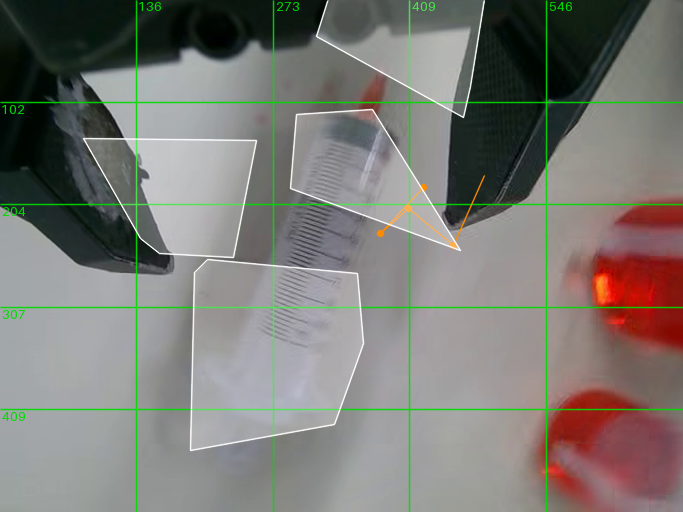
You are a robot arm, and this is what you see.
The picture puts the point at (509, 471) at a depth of 0.212 m.
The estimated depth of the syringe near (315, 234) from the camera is 0.157 m.
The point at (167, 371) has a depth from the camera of 0.172 m.
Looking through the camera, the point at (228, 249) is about 0.171 m away.
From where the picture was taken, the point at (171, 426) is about 0.176 m away.
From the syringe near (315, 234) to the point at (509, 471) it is 0.161 m.
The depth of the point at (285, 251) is 0.161 m.
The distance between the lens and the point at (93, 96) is 0.073 m.
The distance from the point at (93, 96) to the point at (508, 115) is 0.070 m.
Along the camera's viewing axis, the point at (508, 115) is 0.067 m out.
